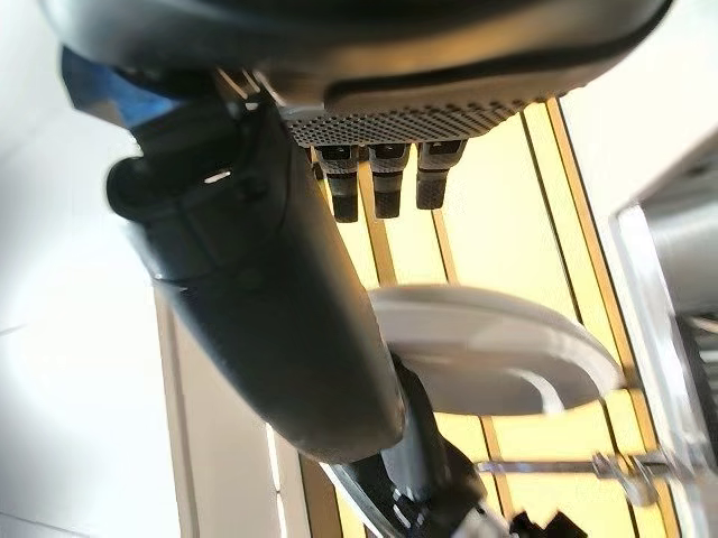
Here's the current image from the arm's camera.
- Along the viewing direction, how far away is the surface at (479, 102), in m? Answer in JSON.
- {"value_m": 0.062}
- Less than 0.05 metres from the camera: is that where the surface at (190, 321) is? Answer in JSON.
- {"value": false}
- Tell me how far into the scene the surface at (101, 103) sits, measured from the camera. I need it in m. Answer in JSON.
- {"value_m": 0.045}
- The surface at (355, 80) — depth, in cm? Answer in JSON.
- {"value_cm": 5.0}
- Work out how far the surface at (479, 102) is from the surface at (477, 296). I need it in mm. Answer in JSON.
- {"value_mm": 159}
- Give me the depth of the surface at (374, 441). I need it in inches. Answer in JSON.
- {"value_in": 3.6}
